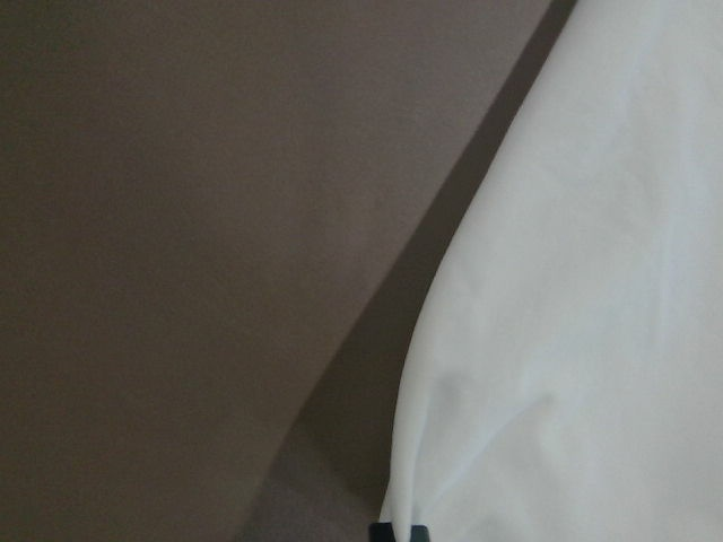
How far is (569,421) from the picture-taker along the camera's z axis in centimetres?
19.0

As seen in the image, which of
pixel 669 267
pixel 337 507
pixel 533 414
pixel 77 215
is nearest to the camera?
pixel 77 215

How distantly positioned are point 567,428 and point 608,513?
0.132 feet

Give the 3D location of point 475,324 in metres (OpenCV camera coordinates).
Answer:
(0.037, 0.017, 0.174)

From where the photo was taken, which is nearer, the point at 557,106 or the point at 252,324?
the point at 252,324

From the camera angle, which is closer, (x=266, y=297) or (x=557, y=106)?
(x=266, y=297)

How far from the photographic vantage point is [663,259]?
20.4cm

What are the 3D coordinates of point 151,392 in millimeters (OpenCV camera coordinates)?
(-58, 32, 144)

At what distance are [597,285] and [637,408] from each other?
2.09 inches

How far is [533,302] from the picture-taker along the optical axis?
0.18 m

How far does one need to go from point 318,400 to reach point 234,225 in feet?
0.19

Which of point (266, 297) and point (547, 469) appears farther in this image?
point (547, 469)

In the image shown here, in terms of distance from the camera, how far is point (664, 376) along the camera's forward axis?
20.7cm

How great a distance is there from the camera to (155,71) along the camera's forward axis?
0.14 metres

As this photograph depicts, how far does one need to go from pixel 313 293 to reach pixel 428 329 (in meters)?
0.04

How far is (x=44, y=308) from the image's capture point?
5.33 inches

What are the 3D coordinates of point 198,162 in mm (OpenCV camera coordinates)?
(-46, -31, 147)

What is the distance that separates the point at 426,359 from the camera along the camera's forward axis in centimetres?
16.7

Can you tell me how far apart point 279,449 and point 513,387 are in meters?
0.08

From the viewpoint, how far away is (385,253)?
0.544 feet

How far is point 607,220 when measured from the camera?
196 millimetres

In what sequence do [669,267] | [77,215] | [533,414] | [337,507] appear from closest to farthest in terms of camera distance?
[77,215] < [337,507] < [533,414] < [669,267]

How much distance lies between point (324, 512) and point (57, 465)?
76 mm
